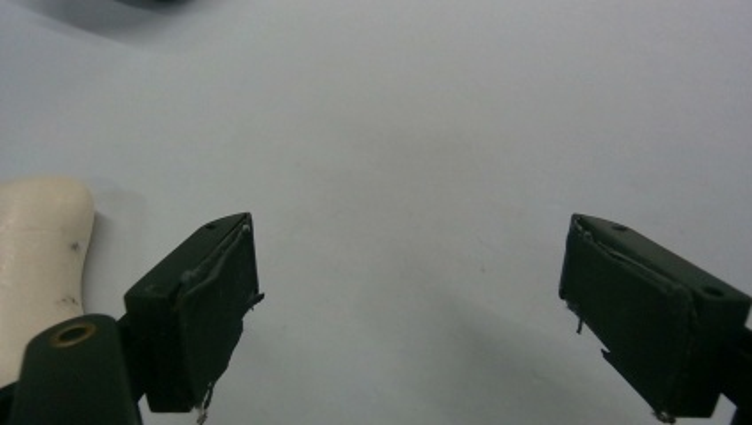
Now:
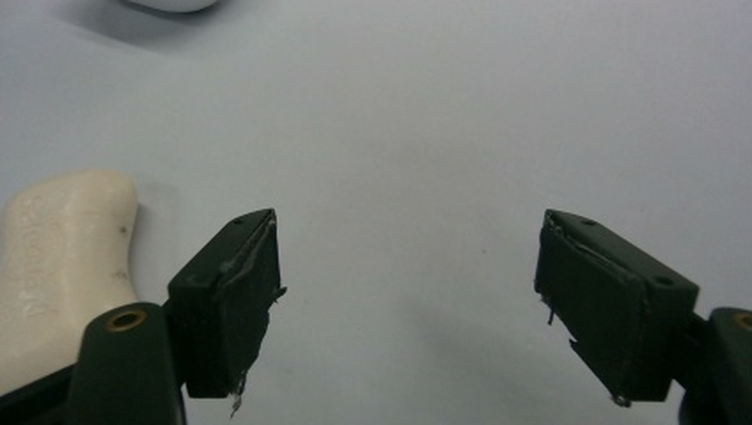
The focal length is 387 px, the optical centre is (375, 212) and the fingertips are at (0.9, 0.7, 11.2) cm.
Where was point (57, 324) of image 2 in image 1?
out of view
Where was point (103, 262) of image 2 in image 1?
[48, 287]
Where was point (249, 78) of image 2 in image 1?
[226, 73]
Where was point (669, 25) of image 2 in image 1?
[675, 22]
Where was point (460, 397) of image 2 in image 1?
out of view
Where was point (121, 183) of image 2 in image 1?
[73, 193]
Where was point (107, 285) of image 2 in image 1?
[51, 315]
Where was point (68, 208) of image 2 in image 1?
[9, 222]
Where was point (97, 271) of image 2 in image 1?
[40, 298]
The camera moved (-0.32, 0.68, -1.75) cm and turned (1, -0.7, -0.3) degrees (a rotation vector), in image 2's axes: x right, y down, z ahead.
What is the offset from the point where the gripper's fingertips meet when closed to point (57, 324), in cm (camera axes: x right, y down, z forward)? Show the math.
Same point in image 1: out of view, so can't triangulate
Depth by eye: about 11.8 cm
Right of the camera = (x - centre x) * depth / focal length = (57 - 375) * 11.8 / 387 = -9.7 cm
Down from the camera = (y - centre y) * depth / focal length = (324 - 212) * 11.8 / 387 = 3.4 cm
From the fingertips = (right, down, depth) - fingertips = (-9.7, 3.4, 11.8) - (0.9, 0.7, 11.2) = (-10.6, 2.7, 0.6) cm
Between the fingers? no
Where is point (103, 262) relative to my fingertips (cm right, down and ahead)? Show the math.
Same point in image 1: (48, 287)
Lens distortion: small
With the camera's turn undone = (48, 287) rotated by (-1, 0.7, 0.3) degrees = (55, 292)
Parallax in x = 55 - 103 = -48 px
Pixels from centre = 55 - 375 = -320 px
Depth = (focal length * move right - pixels from centre * move ahead) / parallax = (387 * (-0.32) - (-320) * (-1.75)) / (-48) = (-123.84 - 560) / (-48) = -683.84 / (-48) = 14.2 cm
Right of the camera = (x - centre x) * depth / focal length = (103 - 375) * 14.2 / 387 = -10.0 cm
Down from the camera = (y - centre y) * depth / focal length = (262 - 212) * 14.2 / 387 = 1.8 cm
From the fingertips = (right, down, depth) - fingertips = (-10.0, 1.8, 14.2) - (0.9, 0.7, 11.2) = (-10.9, 1.1, 3.0) cm
Between the fingers? no
